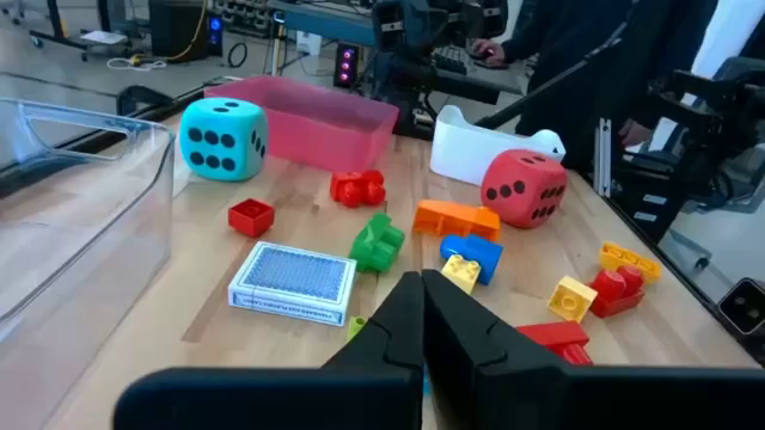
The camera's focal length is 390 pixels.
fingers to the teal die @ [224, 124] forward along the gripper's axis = 13.6 in.
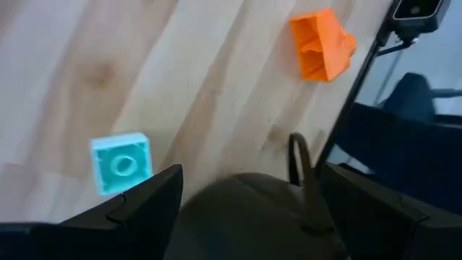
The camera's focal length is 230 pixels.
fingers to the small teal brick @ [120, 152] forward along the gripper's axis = 1.4 in.
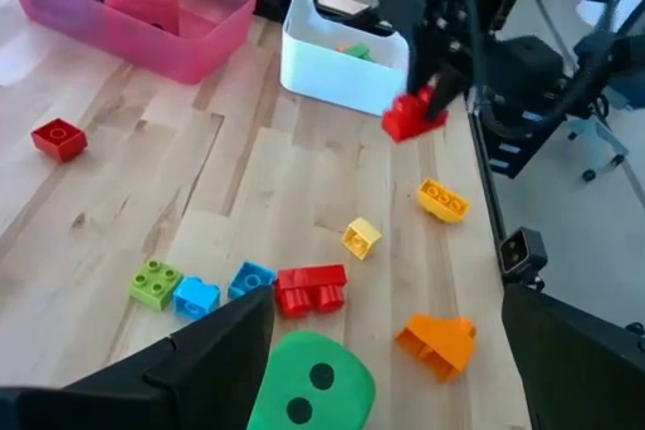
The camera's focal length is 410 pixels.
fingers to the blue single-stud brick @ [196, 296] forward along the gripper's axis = 7.7 in.
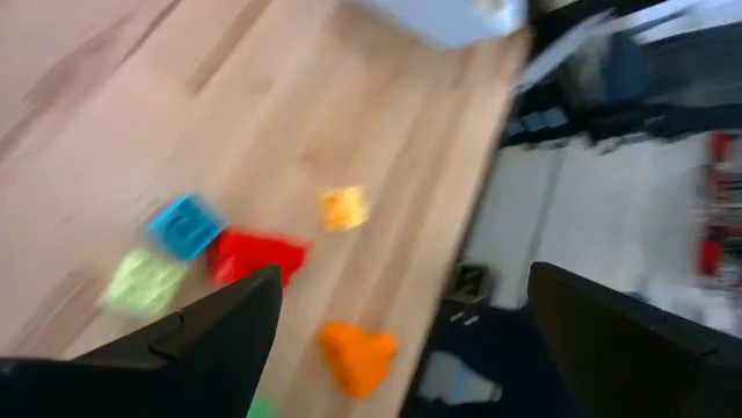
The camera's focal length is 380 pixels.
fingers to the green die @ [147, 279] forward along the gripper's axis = 3.9 in.
